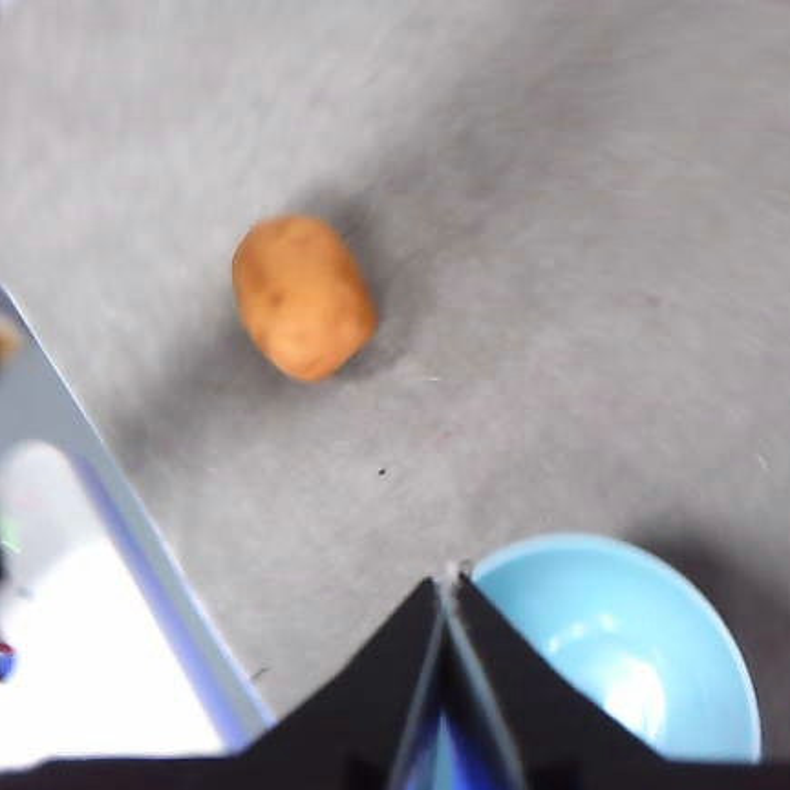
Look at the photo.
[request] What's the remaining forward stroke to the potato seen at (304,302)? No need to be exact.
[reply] Around 26 cm to go.
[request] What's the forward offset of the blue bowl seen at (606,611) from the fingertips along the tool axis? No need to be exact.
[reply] Roughly 15 cm.
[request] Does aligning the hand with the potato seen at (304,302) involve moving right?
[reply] no
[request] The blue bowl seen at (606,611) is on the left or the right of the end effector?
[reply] Right.
